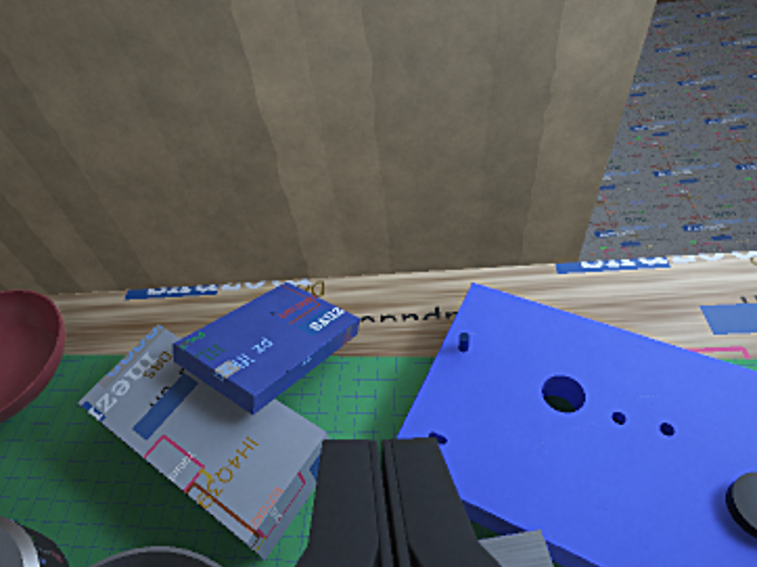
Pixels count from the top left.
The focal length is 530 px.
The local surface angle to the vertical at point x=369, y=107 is 0 degrees.
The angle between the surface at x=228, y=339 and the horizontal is 25 degrees.
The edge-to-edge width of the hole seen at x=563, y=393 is 2.0 cm.
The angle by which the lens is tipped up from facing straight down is 39 degrees.
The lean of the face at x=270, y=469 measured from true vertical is 90 degrees.
